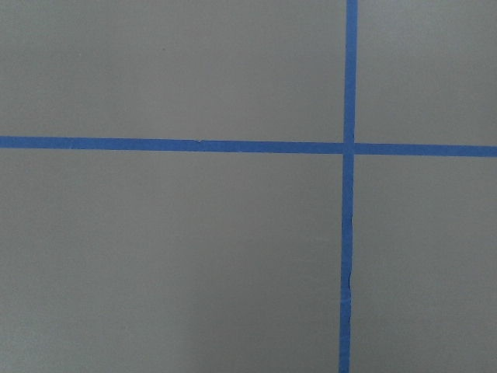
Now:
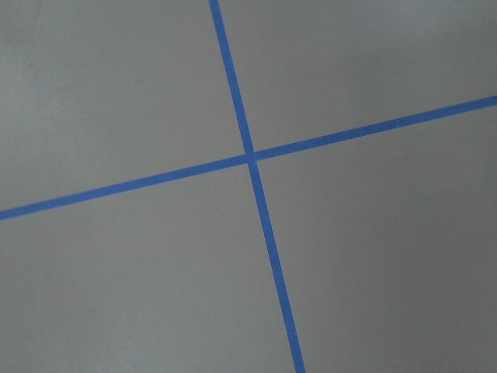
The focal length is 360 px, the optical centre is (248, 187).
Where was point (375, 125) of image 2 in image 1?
[50, 139]
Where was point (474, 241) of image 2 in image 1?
[134, 302]
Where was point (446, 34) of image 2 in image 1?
[165, 50]
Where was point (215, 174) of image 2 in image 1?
out of view
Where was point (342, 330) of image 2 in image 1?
out of view
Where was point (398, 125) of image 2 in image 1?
[78, 146]
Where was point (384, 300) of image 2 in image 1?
[12, 346]
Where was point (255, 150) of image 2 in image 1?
out of view
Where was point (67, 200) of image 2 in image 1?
out of view
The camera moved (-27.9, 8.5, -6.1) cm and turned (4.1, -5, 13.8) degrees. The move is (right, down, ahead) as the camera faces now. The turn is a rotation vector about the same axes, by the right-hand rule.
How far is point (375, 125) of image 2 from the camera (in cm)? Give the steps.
In image 1: (50, 139)
Lens distortion: small
Corrected for the turn = (50, 139) rotated by (-4.1, 5, -13.8) degrees = (87, 209)
Shift in x = 87 - 375 = -288 px
Pixels from centre = 87 - 248 = -161 px
Depth = (focal length · move right - pixels from centre · move ahead) / shift = (360 · (-27.9) - (-161) · (-6.1)) / (-288) = (-10044 - 982.1) / (-288) = -11026.1 / (-288) = 38.3 cm
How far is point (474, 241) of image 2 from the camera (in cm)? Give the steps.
In image 1: (134, 302)
Lens distortion: small
Corrected for the turn = (134, 302) rotated by (-4.1, 5, -13.8) degrees = (198, 349)
Shift in x = 198 - 474 = -276 px
Pixels from centre = 198 - 248 = -50 px
Depth = (focal length · move right - pixels from centre · move ahead) / shift = (360 · (-27.9) - (-50) · (-6.1)) / (-276) = (-10044 - 305) / (-276) = -10349 / (-276) = 37.5 cm
